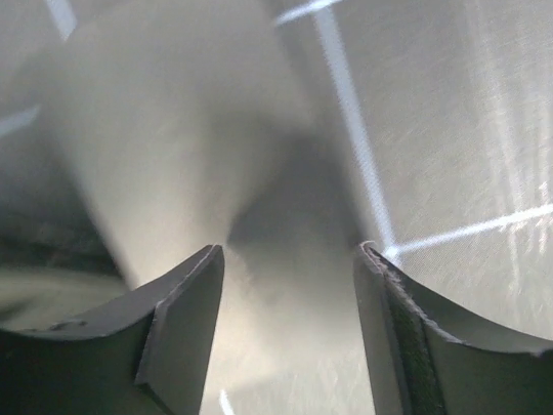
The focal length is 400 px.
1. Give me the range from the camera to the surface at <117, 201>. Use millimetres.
192 millimetres
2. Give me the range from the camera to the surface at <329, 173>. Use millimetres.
175 millimetres
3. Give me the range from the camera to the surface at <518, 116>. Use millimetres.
158 millimetres
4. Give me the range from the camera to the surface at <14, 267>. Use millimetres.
139 millimetres
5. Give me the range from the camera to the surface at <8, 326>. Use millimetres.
152 millimetres
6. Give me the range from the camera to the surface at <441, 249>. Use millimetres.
176 millimetres
